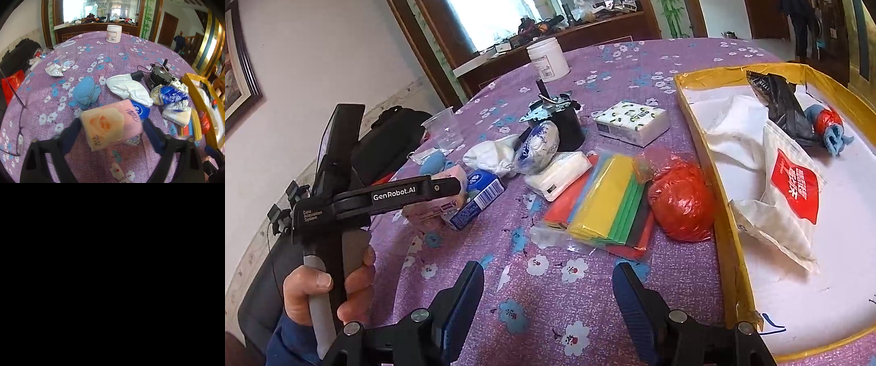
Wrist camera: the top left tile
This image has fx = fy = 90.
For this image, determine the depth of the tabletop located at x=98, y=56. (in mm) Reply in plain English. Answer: About 295 mm.
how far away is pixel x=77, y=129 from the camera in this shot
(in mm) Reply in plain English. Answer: About 93 mm.
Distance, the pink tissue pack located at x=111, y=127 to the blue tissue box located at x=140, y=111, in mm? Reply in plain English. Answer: The distance is about 65 mm.
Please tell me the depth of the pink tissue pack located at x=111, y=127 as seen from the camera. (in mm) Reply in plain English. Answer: 101 mm or so.
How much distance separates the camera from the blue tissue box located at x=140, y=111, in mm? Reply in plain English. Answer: Somewhere near 142 mm.
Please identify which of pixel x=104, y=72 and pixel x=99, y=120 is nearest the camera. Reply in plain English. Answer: Pixel x=99, y=120 is nearer the lens.
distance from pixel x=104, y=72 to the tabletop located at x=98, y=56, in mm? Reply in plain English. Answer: That's roughly 110 mm.
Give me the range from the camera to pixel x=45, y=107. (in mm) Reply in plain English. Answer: I'd say 152 mm.
